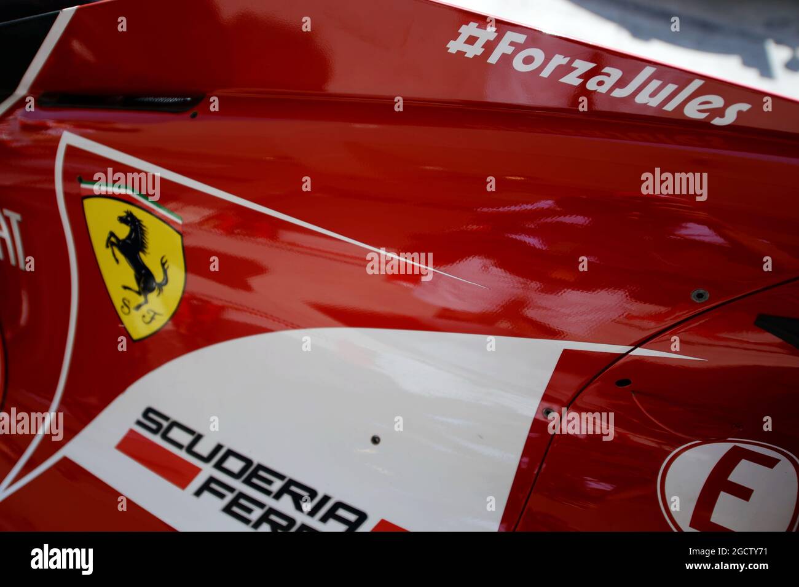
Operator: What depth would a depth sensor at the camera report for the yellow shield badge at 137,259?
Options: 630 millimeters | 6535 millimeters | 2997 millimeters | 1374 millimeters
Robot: 630 millimeters
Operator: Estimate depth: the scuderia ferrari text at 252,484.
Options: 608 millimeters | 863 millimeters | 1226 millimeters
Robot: 608 millimeters
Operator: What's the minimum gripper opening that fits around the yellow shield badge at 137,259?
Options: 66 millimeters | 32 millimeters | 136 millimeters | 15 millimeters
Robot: 66 millimeters
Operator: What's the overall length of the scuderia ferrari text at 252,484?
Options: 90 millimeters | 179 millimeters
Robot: 179 millimeters
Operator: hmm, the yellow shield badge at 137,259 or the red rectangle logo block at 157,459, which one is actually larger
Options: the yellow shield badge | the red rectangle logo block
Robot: the yellow shield badge
